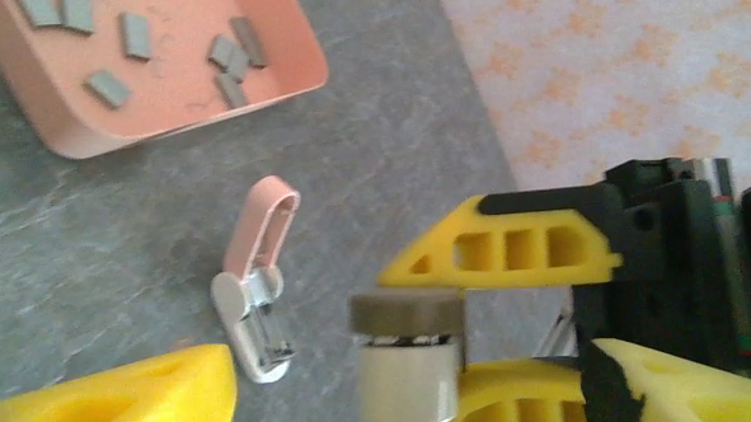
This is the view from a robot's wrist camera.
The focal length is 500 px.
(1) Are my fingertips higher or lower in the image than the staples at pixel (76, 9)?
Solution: lower
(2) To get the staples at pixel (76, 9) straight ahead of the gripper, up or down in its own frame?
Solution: up
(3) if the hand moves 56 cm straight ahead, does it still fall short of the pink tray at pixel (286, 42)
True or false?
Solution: false
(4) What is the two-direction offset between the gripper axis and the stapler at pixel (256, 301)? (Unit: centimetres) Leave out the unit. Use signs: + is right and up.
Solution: [-8.0, -10.0]
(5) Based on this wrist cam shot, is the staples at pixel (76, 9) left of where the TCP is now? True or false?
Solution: true
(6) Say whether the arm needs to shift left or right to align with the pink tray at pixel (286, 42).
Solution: left
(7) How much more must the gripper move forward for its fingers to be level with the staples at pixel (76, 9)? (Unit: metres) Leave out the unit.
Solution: 0.194
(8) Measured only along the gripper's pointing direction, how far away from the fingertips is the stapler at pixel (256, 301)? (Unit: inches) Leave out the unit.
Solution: 5.5
